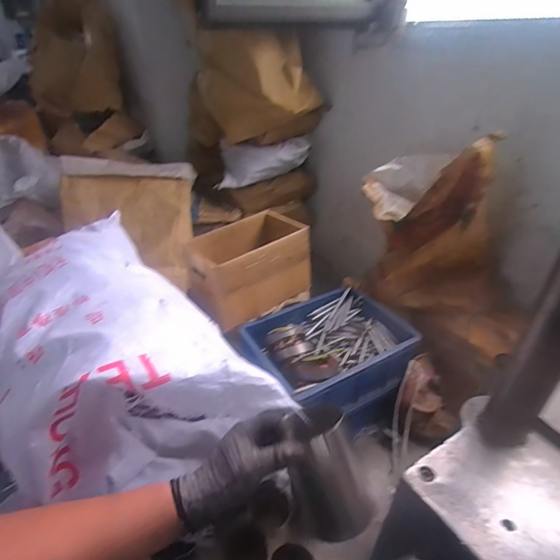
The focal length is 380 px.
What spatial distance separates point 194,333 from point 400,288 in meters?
0.679

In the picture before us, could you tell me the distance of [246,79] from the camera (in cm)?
148.4

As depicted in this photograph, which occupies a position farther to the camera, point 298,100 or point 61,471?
point 298,100

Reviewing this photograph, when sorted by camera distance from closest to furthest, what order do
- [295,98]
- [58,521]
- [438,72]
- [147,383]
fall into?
1. [58,521]
2. [147,383]
3. [438,72]
4. [295,98]

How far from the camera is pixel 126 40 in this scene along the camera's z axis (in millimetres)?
1838

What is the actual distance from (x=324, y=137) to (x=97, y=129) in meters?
1.021

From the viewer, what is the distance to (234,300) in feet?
3.314

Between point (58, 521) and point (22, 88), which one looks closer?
point (58, 521)

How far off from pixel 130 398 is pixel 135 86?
1.906m

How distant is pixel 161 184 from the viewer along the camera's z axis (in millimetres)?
1474

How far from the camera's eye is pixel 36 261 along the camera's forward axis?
86.1cm

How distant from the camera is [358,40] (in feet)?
4.544

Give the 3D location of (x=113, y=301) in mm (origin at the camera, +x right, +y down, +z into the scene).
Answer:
(-322, 42, 724)

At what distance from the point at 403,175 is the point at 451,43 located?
0.388 meters

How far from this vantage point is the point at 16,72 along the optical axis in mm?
1821

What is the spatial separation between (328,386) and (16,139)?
1.588 metres

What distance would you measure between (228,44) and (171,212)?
2.136ft

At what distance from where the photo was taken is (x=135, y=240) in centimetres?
140.4

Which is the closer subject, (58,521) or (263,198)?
(58,521)

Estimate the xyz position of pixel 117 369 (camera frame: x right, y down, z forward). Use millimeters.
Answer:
(-230, 127, 527)

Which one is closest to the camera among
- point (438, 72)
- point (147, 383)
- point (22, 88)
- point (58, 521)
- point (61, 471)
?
point (58, 521)

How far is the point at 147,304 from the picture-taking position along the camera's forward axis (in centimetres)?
72.2

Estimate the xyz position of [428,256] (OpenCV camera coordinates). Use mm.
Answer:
(415, -66, 1075)
